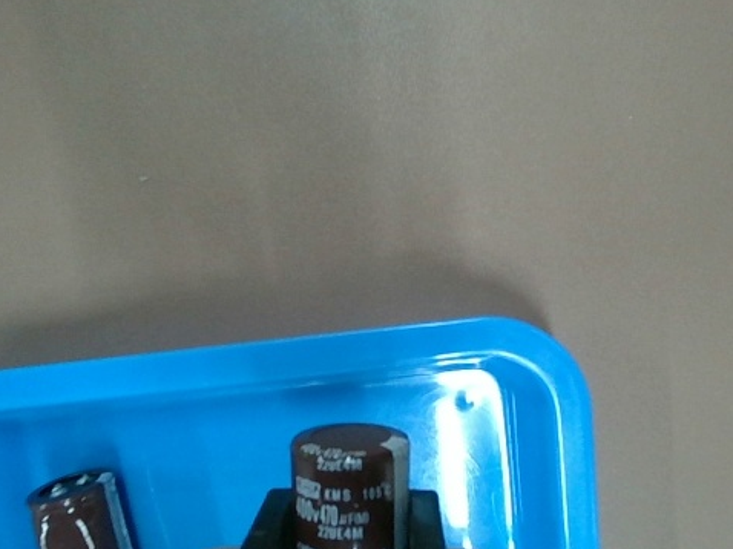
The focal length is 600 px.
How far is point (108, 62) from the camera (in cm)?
21.2
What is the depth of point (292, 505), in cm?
15.2
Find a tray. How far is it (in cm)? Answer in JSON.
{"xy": [193, 428], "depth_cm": 23.1}
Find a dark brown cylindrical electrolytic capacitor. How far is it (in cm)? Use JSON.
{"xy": [347, 466], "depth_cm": 13.5}
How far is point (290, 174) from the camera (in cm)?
21.9
